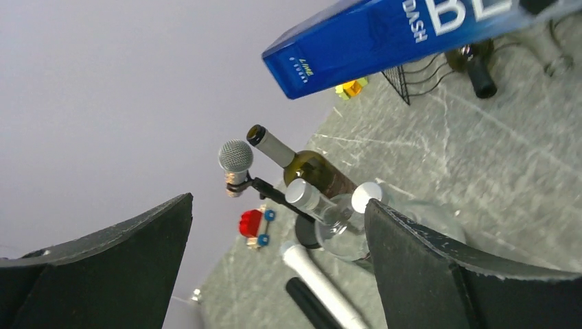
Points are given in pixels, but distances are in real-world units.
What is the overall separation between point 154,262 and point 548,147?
51.7 centimetres

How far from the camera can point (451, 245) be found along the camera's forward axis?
0.088m

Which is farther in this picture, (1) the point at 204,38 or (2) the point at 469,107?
(1) the point at 204,38

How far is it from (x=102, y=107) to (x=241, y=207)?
400 millimetres

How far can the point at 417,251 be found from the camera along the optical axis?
0.290 feet

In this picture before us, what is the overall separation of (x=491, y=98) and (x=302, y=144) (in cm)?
45.1

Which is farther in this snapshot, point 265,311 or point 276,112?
point 276,112

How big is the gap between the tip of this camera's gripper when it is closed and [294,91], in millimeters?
191

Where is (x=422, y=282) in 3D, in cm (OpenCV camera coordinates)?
(3.8, 3.4, 8.5)

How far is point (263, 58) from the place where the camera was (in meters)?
0.302

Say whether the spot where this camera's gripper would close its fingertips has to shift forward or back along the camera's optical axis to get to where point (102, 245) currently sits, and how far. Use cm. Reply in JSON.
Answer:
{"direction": "back", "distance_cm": 6.8}

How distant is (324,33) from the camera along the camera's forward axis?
250 millimetres

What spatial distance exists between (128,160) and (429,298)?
2.268ft

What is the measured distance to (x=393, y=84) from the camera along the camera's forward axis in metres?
0.698

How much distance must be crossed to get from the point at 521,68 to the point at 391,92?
0.250m

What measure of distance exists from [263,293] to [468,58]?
604 millimetres

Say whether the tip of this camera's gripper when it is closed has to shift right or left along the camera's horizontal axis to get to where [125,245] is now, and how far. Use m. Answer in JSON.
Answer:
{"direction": "left", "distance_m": 0.043}

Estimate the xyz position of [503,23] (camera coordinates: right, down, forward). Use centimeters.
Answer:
(13.5, -9.0, 18.5)

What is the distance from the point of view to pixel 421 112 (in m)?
0.601

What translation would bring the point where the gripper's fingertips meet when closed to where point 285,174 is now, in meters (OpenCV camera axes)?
(-0.001, -0.006, 0.295)

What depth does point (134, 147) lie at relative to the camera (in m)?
0.643

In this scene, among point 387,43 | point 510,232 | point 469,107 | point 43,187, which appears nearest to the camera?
point 387,43

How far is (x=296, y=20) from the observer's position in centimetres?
70.7

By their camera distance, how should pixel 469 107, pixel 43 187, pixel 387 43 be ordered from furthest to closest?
1. pixel 43 187
2. pixel 469 107
3. pixel 387 43

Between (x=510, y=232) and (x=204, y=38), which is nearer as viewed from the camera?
(x=510, y=232)

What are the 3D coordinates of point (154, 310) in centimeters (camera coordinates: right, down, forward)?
(-5.0, 5.3, 10.8)

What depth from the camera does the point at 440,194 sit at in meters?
0.485
